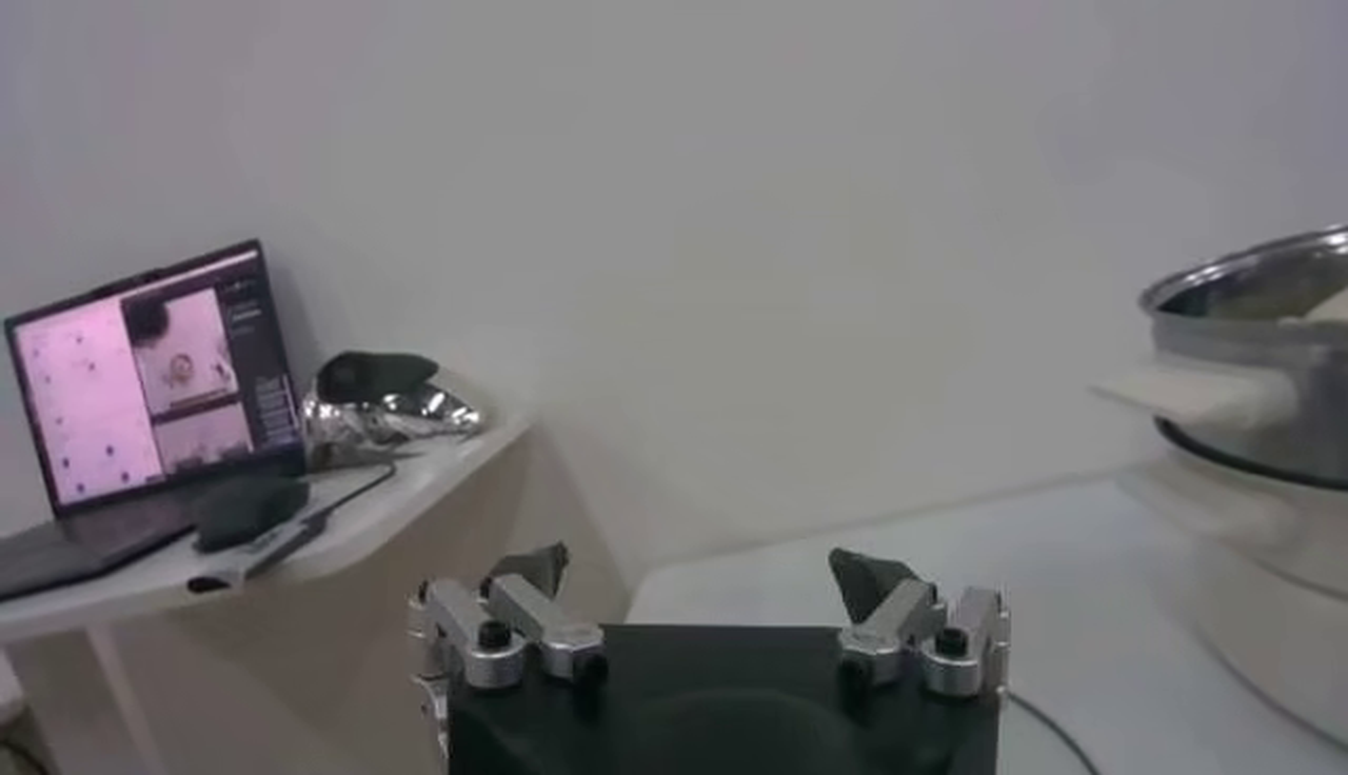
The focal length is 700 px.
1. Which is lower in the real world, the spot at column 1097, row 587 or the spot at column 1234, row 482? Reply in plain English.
It's the spot at column 1097, row 587.
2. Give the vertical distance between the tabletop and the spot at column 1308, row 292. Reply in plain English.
It's 19.3 cm up.
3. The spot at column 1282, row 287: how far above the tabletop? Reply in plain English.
Its height is 20.0 cm.
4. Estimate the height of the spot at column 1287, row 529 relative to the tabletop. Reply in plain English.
It's 12.9 cm up.
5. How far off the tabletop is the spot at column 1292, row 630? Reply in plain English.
It's 7.0 cm up.
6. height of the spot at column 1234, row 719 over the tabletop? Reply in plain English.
Its height is 0.0 cm.
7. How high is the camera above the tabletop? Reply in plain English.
It's 32.2 cm up.
